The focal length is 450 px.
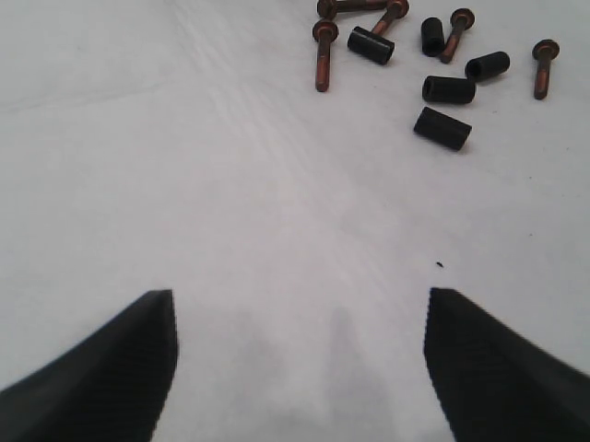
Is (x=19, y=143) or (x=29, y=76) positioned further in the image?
(x=29, y=76)

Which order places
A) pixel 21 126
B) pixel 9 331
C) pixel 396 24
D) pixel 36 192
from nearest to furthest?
pixel 9 331 < pixel 36 192 < pixel 21 126 < pixel 396 24

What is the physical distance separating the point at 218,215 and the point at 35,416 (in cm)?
18.2

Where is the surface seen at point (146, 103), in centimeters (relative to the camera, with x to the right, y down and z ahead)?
(-9.6, -6.3, 29.4)

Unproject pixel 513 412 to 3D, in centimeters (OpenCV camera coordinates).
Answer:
(3.7, 3.5, 7.7)

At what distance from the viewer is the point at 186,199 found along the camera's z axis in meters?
0.249

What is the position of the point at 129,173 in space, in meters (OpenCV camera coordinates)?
(-0.093, -0.016, 0.255)

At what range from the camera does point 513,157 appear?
312mm

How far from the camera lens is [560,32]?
1.452 feet

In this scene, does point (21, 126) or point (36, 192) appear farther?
point (21, 126)

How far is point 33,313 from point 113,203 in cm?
6.5

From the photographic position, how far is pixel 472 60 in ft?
1.183

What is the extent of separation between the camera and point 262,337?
0.205 m

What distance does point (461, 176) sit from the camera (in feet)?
0.961

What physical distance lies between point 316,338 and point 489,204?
143mm

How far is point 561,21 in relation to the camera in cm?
45.9

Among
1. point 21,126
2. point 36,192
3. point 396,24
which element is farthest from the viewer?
point 396,24

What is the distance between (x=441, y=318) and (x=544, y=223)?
0.673ft

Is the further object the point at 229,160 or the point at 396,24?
the point at 396,24

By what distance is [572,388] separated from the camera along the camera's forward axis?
0.237ft

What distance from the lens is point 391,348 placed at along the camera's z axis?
21.0 centimetres

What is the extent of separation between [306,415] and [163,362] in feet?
0.325

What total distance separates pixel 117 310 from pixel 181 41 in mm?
217
